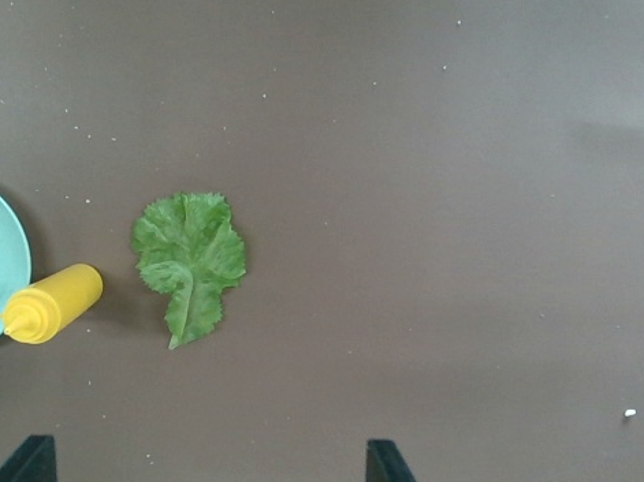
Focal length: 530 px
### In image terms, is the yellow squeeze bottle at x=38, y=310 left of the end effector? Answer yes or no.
Yes.

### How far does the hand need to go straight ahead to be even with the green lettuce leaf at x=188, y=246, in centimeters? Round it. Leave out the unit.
40

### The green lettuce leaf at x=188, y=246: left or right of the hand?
left

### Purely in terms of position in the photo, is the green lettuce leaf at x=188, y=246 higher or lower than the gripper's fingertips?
Higher.

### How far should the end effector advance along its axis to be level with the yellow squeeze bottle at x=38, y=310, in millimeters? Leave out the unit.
265

